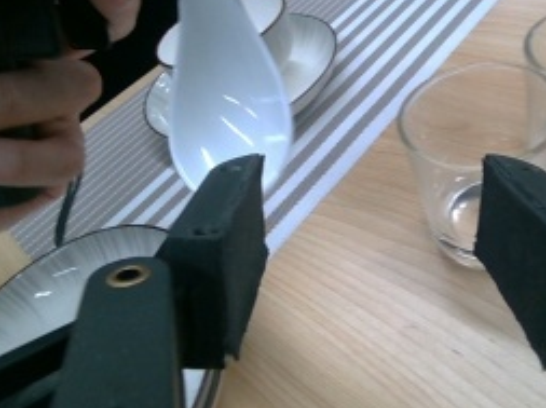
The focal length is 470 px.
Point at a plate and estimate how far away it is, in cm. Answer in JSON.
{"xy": [31, 307], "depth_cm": 28.6}
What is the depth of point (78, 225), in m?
0.374
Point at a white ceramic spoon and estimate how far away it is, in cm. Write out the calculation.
Location: (231, 121)
Edges: (175, 73), (279, 73)
Span in pixels = 279 - 175 = 104 px
Physical span: about 3.4 cm
Depth = focal length * physical span / span in pixels = 470 * 3.4 / 104 = 15.4 cm
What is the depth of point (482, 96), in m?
0.246
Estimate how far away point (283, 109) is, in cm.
15.6
